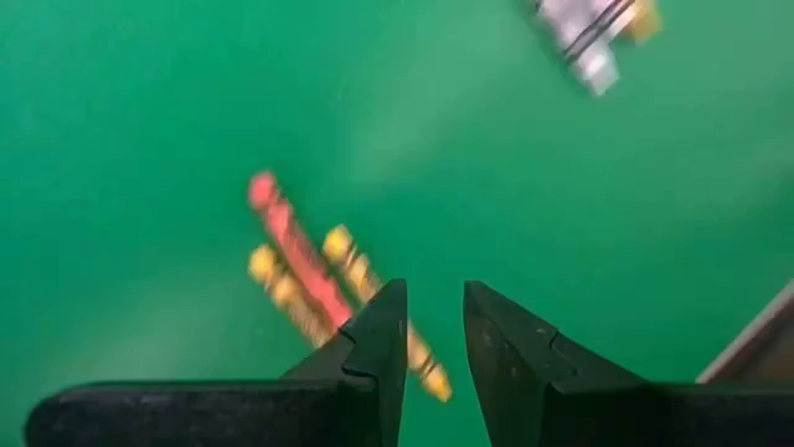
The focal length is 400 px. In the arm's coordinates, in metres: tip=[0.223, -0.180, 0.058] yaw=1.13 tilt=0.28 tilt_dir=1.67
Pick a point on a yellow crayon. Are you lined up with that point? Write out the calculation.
Yellow crayon: at (351, 261)
Spot straight below the gripper: (388, 243)
Gap right in the image: about -0.016 m
Gap up in the image: about -0.006 m
Image right, in the arm's axes = (cos(yaw), sin(yaw)) = (cos(1.13), sin(1.13)) = (0.427, 0.904)
Image up, in the arm's axes = (-sin(yaw), cos(yaw)) = (-0.904, 0.427)
Move = gap right * image right + gap up * image up = -0.016 * (0.427, 0.904) + (-0.006) * (-0.904, 0.427) = (-0.001, -0.017) m
New position = tip + move = (0.223, -0.180) + (-0.001, -0.017) = (0.222, -0.197) m
Distance to move = sqrt((-0.001)^2 + (-0.017)^2) = 0.017 m
Lined up (within 0.02 m)? 0.017 < 0.02, so yes
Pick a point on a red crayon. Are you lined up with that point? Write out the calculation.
Red crayon: at (271, 205)
Spot straight below the gripper: (388, 243)
Gap right in the image: about -0.046 m
Gap up in the image: about 0.017 m
Image right, in the arm's axes = (cos(yaw), sin(yaw)) = (cos(1.13), sin(1.13)) = (0.427, 0.904)
Image up, in the arm's axes = (-sin(yaw), cos(yaw)) = (-0.904, 0.427)
Move = gap right * image right + gap up * image up = -0.046 * (0.427, 0.904) + 0.017 * (-0.904, 0.427) = (-0.035, -0.034) m
New position = tip + move = (0.223, -0.180) + (-0.035, -0.034) = (0.188, -0.214) m
Distance to move = sqrt((-0.035)^2 + (-0.034)^2) = 0.049 m
Lined up (within 0.02 m)? 0.049 >= 0.02, so no
